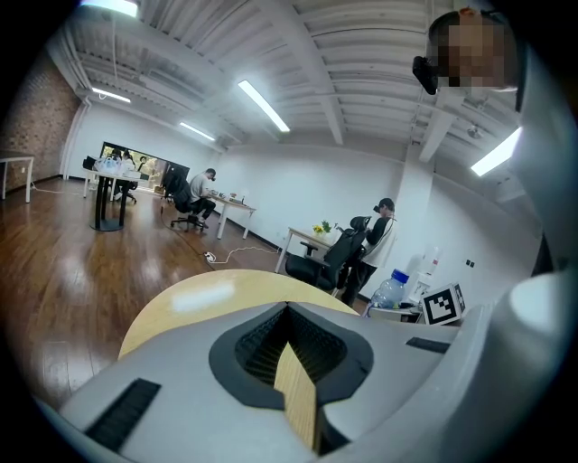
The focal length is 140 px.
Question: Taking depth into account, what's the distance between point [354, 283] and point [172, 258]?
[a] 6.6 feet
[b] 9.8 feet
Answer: a

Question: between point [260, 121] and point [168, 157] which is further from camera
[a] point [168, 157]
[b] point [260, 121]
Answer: a

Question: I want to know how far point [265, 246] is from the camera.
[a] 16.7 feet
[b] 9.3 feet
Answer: b

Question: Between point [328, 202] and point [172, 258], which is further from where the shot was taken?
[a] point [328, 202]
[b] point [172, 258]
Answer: a

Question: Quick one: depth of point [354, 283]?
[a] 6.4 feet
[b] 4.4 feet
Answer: b

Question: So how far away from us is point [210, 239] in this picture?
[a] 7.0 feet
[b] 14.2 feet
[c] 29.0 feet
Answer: a

